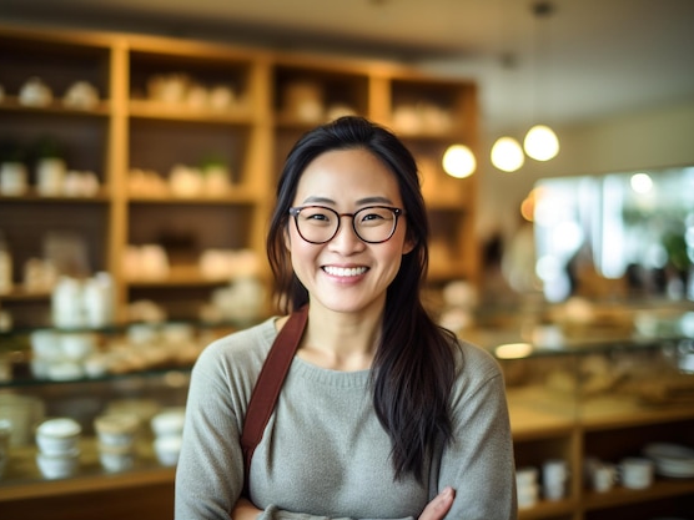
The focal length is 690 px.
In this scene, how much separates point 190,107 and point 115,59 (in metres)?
0.57

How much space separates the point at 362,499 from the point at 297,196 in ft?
2.04

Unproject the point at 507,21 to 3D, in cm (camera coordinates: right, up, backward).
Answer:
(116, 173, -500)

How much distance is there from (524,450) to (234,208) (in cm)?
326

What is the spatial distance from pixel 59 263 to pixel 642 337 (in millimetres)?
3648

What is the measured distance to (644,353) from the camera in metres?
2.79

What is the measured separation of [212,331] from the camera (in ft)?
9.75

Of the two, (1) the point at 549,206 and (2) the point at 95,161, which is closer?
(2) the point at 95,161

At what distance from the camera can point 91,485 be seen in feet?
6.32

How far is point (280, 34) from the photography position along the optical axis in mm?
5323

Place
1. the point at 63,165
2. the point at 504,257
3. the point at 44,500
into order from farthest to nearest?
the point at 504,257
the point at 63,165
the point at 44,500

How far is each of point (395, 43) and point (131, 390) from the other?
4.21 m

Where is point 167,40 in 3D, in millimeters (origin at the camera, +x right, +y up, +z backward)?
(-1207, 1480, -4615)

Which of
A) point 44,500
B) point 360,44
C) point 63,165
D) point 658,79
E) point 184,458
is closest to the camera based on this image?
point 184,458

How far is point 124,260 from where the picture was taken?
14.9 feet

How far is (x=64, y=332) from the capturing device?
2598 millimetres

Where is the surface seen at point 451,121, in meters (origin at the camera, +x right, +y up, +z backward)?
(0.88, 1.17, -5.85)

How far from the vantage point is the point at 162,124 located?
491 cm

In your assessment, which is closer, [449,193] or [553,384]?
[553,384]

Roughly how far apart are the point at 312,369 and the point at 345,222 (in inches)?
12.4

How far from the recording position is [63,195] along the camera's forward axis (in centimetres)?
438

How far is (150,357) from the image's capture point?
2499mm
